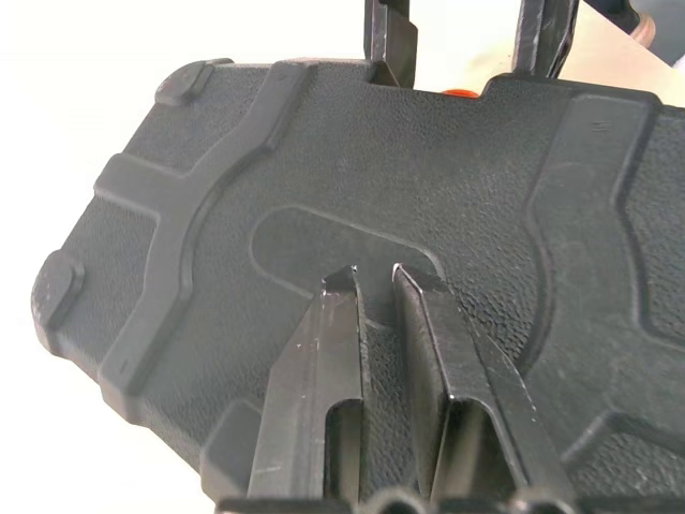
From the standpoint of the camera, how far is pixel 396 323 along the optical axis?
104 mm

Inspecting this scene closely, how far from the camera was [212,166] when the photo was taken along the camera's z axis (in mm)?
166

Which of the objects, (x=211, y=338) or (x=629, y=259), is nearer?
(x=629, y=259)

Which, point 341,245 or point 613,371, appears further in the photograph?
point 341,245

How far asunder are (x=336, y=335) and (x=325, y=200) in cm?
7.4

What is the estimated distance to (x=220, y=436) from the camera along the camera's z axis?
122 mm

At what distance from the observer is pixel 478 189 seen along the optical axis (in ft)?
0.390

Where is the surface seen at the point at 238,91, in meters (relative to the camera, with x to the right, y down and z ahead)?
(-0.044, -0.070, 0.181)

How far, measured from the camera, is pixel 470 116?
12.7 cm

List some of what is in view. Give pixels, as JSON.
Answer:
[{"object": "shell", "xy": [366, 285]}]

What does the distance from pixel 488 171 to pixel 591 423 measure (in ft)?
0.224

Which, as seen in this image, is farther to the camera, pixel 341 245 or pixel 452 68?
pixel 452 68

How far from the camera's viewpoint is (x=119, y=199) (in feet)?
0.603

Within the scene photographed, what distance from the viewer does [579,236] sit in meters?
0.105

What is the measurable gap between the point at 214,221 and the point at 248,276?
30 millimetres

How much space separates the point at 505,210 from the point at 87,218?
0.581ft

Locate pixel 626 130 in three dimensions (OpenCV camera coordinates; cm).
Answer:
(7.5, -3.4, 11.1)

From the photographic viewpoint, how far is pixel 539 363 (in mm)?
96
